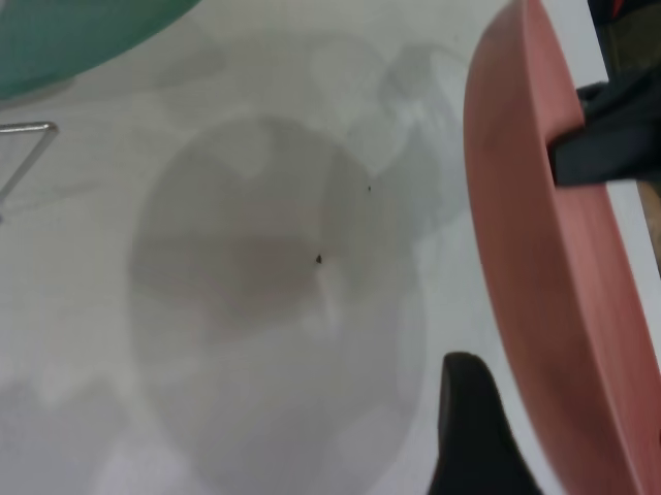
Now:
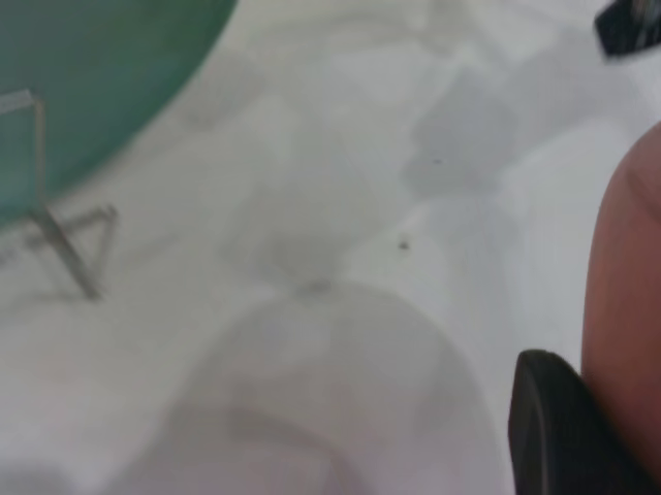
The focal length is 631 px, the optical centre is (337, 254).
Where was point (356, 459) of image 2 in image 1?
[228, 460]
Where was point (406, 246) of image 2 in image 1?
[324, 261]
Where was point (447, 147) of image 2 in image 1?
[383, 178]
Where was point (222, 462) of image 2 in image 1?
[88, 436]
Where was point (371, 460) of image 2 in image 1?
[242, 464]
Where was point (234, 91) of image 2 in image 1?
[193, 62]
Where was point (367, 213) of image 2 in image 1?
[295, 219]
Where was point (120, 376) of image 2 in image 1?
out of view
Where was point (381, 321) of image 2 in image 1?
[284, 327]
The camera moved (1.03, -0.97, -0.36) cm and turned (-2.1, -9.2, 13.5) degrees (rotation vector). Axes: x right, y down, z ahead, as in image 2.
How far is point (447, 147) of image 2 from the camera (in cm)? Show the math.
Match in image 1: (383, 178)
Lens distortion: small
Corrected for the turn = (383, 178) rotated by (2.1, 9.2, -13.5) degrees = (464, 132)
Disparity in x = 464 - 447 = 17 px
Pixels from centre = 464 - 337 = 127 px
Depth = (focal length · move right - pixels from centre · move ahead) / disparity = (631 · 1.03 - 127 · (-0.36)) / 17 = (649.93 - (-45.72)) / 17 = 695.65 / 17 = 40.9 cm
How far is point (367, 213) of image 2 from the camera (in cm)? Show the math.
Match in image 1: (295, 219)
Lens distortion: small
Corrected for the turn = (295, 219) rotated by (2.1, 9.2, -13.5) degrees = (386, 195)
Disparity in x = 386 - 367 = 19 px
Pixels from centre = 386 - 337 = 49 px
Depth = (focal length · move right - pixels from centre · move ahead) / disparity = (631 · 1.03 - 49 · (-0.36)) / 19 = (649.93 - (-17.64)) / 19 = 667.57 / 19 = 35.1 cm
